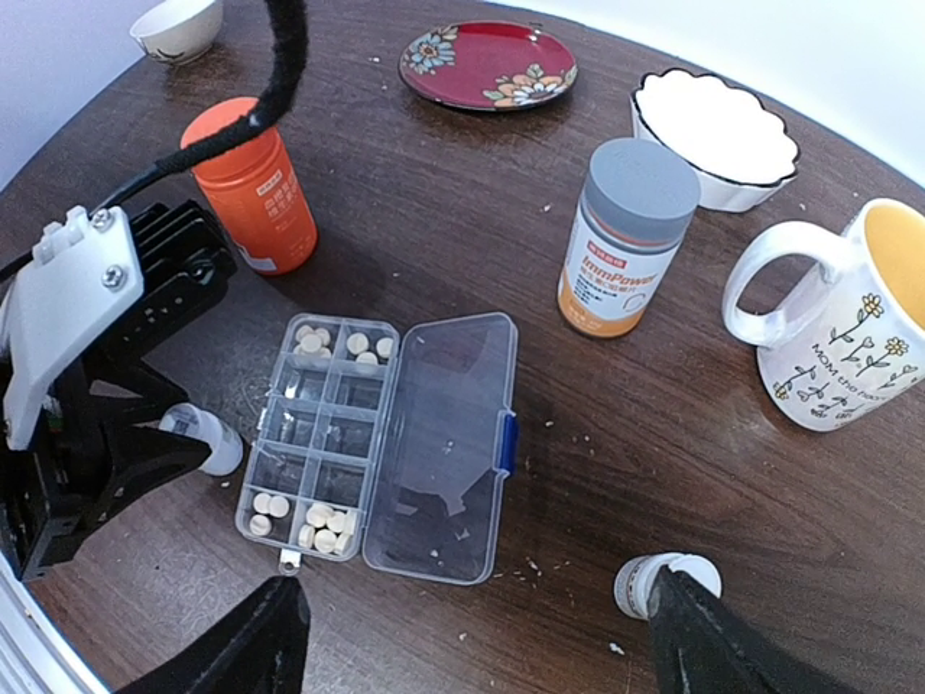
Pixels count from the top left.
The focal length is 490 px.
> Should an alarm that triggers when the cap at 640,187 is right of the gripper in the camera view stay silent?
no
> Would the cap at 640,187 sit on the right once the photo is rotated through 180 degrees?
no
